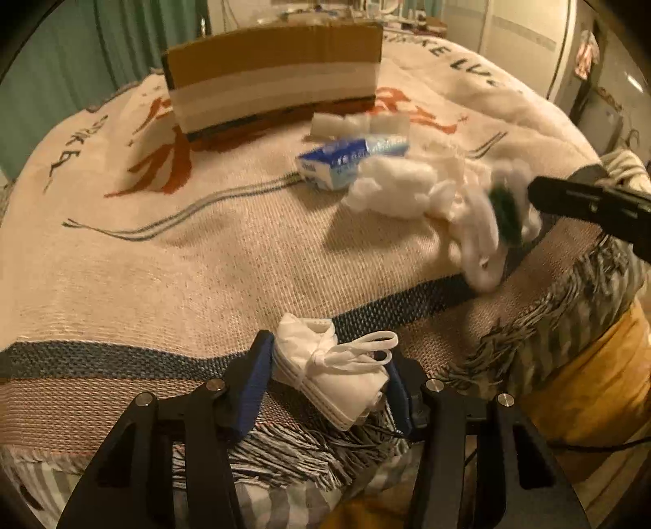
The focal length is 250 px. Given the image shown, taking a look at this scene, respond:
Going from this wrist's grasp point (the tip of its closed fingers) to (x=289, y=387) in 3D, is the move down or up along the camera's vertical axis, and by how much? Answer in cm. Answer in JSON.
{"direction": "down", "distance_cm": 1.9}

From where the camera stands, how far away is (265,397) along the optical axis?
105mm

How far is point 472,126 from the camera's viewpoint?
232 mm

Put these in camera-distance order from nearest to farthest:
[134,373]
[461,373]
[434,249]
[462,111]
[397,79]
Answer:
[134,373], [461,373], [434,249], [462,111], [397,79]

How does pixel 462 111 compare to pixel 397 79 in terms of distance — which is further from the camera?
pixel 397 79

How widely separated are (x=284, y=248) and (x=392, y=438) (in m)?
0.118

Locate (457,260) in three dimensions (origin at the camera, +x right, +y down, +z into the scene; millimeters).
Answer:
(85, -8, 142)

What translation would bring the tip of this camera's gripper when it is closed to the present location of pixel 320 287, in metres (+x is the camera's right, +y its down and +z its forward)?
(-0.001, -0.027, 0.004)

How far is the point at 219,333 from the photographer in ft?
0.401

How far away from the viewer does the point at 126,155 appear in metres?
0.225

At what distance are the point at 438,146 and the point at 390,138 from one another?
1.38 inches

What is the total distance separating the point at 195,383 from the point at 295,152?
18.5 centimetres

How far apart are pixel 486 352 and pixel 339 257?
0.327ft

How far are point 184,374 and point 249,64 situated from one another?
0.229 meters

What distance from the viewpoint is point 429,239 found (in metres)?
0.147

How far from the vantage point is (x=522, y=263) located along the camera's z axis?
136 mm

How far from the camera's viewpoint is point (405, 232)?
148 millimetres

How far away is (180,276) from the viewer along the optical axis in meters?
0.138

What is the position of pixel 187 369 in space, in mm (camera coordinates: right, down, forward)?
(-63, 45, 98)

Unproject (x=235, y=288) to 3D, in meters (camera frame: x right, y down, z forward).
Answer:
(-0.050, 0.009, 0.136)

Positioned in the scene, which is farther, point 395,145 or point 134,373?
point 395,145

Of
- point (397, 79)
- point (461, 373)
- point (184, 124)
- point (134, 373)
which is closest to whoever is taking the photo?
point (134, 373)

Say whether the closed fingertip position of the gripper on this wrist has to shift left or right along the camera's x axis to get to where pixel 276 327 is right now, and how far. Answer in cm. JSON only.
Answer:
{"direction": "left", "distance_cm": 2.4}

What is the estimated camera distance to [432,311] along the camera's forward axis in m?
0.129

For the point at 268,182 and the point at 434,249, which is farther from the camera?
the point at 268,182

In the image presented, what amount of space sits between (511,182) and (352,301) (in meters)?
0.107

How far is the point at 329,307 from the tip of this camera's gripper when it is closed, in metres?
0.017
